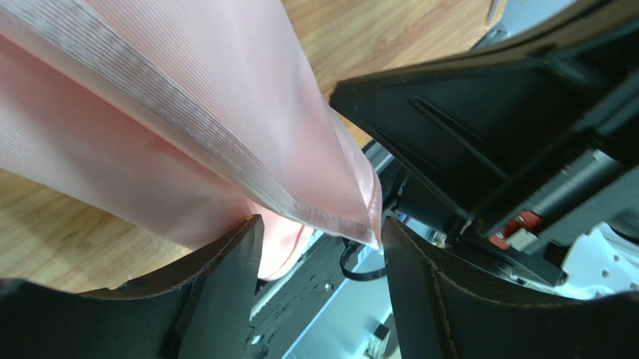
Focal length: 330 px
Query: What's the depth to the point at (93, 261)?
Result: 4.4 in
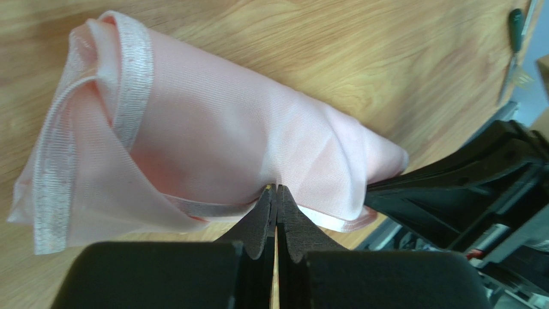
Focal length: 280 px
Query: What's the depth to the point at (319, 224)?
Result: 7.7 in
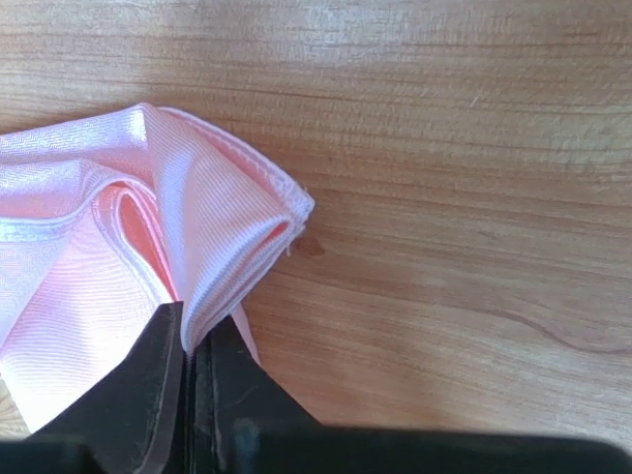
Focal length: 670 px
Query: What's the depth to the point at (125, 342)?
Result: 7.6 in
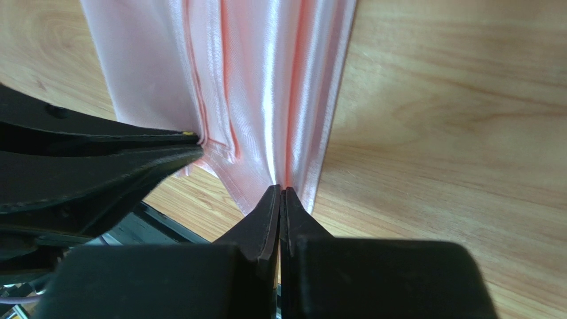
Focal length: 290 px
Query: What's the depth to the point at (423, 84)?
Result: 4.0 in
